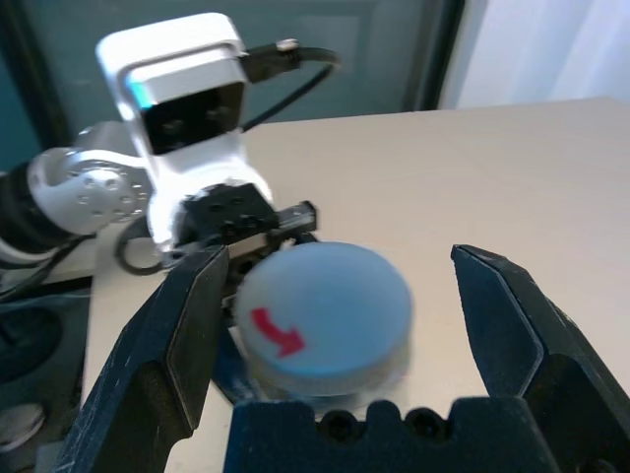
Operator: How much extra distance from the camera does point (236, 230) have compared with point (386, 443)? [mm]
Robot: 132 mm.
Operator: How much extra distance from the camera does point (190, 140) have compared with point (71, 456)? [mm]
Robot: 116 mm.
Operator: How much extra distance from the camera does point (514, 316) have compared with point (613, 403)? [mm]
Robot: 21 mm.
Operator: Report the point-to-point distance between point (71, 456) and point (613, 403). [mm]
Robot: 91 mm.
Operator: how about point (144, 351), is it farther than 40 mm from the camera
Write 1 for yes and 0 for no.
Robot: 1
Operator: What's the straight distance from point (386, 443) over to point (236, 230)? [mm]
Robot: 143 mm.
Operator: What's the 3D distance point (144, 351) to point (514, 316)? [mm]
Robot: 80 mm.
